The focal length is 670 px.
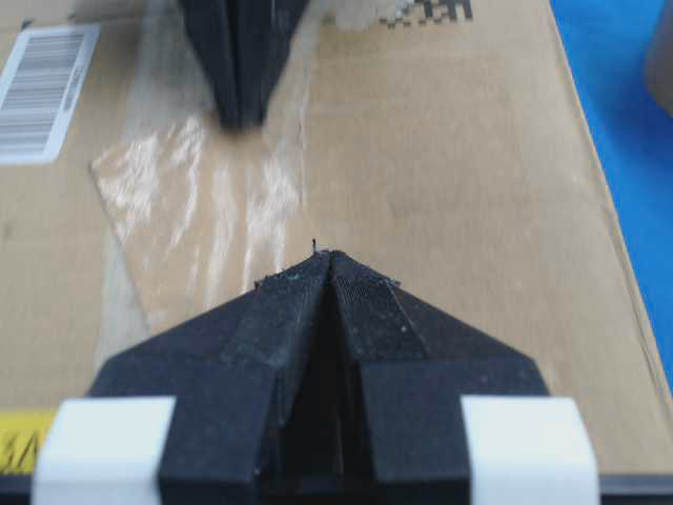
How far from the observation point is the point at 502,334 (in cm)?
14.5

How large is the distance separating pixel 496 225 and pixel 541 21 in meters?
0.068

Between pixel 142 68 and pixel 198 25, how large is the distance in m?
0.032

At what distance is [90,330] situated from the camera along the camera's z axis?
0.151 m

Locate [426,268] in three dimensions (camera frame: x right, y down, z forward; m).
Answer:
(0.023, 0.005, 0.154)

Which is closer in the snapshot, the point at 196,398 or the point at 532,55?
the point at 196,398

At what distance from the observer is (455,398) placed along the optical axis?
0.226 ft

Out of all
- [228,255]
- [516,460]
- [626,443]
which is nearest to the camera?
[516,460]

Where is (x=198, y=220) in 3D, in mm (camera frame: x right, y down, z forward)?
(-31, -7, 163)

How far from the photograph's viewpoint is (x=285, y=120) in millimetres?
176

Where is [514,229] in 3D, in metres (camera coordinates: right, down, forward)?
(0.044, -0.004, 0.157)

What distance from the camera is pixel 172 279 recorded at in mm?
156

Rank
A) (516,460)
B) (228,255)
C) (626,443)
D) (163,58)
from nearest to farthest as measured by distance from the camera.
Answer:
(516,460) → (626,443) → (228,255) → (163,58)

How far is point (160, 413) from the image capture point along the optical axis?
6.6 cm

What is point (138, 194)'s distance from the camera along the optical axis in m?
0.168

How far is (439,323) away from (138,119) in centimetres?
11.8

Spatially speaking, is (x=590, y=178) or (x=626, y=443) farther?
(x=590, y=178)

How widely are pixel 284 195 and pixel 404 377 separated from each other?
9.9cm

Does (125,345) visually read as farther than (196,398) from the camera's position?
Yes

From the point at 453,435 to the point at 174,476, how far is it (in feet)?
0.087

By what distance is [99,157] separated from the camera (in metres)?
0.174

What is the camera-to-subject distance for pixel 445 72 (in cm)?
18.0
